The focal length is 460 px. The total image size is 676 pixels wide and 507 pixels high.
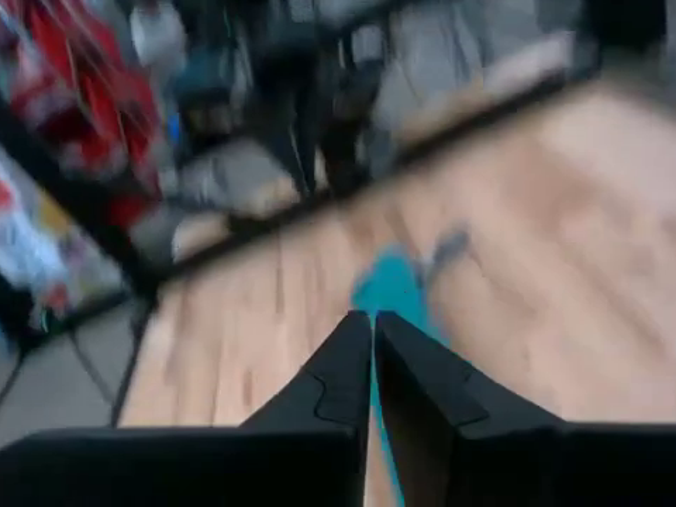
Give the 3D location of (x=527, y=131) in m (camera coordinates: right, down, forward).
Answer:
(0.263, -0.169, 0.637)

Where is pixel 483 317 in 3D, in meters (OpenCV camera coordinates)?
(0.135, 0.059, 0.424)

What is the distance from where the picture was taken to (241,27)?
406 millimetres

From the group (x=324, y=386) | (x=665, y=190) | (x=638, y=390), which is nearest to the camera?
(x=324, y=386)

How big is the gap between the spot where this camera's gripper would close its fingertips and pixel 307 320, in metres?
0.43

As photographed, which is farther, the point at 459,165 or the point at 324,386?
the point at 459,165

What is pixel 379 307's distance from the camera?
49.4 centimetres

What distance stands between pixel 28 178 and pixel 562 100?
2.391 feet

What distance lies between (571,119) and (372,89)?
32.4 cm

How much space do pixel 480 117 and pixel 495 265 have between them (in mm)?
313

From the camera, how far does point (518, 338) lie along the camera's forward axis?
39.1cm

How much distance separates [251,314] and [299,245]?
0.13m

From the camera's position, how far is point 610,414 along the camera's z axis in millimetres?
314

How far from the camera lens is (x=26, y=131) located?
0.55 meters

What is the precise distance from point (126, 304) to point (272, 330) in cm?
32.4

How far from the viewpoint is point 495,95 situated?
0.74 m

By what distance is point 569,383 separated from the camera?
342mm

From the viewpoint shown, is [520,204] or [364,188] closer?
[520,204]

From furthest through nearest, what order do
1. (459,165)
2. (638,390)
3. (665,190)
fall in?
(459,165), (665,190), (638,390)

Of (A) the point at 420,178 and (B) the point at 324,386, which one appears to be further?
(A) the point at 420,178

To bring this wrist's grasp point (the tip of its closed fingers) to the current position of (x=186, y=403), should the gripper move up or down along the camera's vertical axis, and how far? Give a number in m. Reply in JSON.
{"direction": "down", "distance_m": 0.152}

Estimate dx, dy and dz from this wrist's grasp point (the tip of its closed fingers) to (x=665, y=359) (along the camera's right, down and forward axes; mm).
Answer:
(224, 57, 216)

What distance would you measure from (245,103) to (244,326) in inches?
11.47

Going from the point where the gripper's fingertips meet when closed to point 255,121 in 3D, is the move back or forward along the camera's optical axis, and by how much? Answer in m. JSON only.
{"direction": "forward", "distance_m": 0.296}

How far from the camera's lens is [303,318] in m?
0.54

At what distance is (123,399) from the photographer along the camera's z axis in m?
0.58

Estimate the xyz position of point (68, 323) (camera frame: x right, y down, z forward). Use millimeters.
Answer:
(-452, 117, 761)
